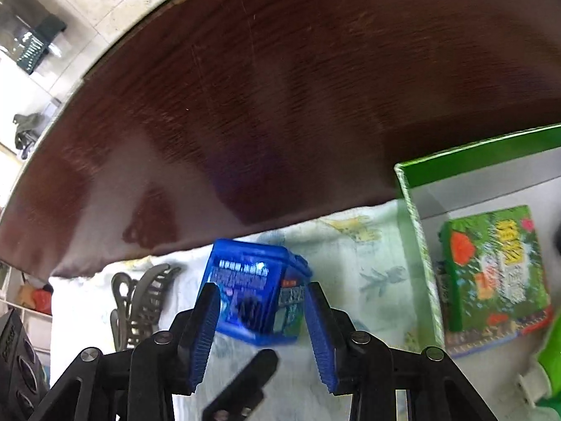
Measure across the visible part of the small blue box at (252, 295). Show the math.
Real size ≈ 5.4 cm
Endpoints: (244, 341), (263, 244)
Size in the image = √((263 − 244)² + (341 − 244)²) = 99 px
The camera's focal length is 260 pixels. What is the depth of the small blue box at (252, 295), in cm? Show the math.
Depth = focal length × real size ÷ size in the image = 260 × 5.4 ÷ 99 = 14.2 cm
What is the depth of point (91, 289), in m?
0.263
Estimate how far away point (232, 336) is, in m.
0.132
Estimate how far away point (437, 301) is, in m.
0.076
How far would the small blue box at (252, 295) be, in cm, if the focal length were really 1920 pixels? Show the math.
Depth = focal length × real size ÷ size in the image = 1920 × 5.4 ÷ 99 = 104.7 cm
